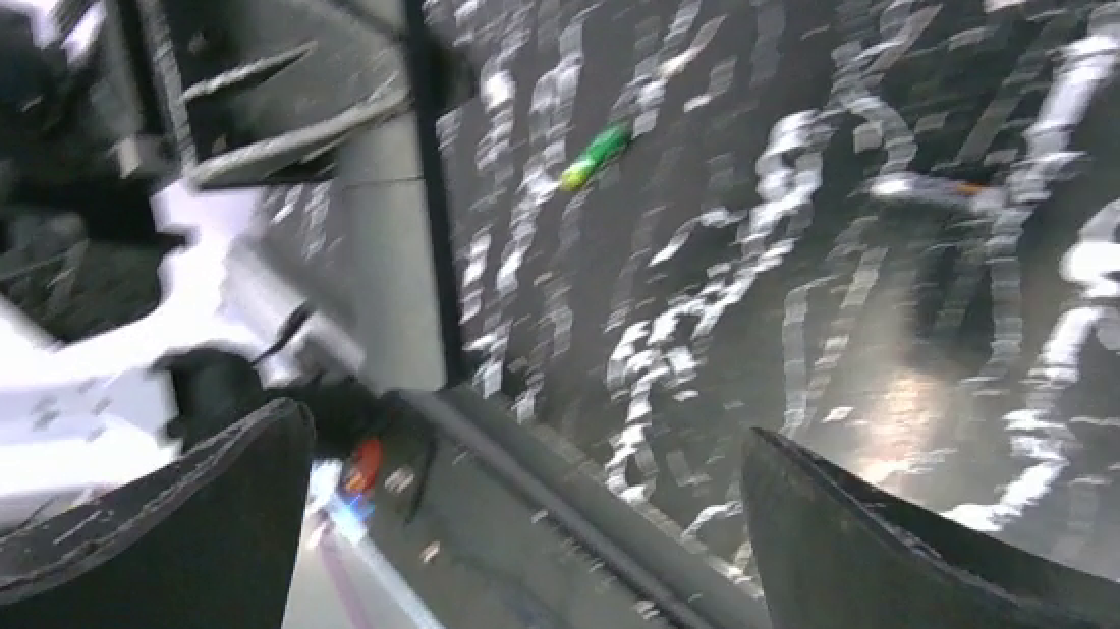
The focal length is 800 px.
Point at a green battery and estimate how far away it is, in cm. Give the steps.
Pixel: (609, 143)
Endpoints: (564, 189), (627, 126)
Apparent size = √((627 - 564)² + (189 - 126)²) = 89 px
Real size ≈ 5.0 cm
Distance = focal length × real size / apparent size = 800 × 5.0 / 89 = 44.9 cm
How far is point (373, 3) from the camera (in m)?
0.20
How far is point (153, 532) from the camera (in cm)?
9.3
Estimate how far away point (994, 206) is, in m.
0.29
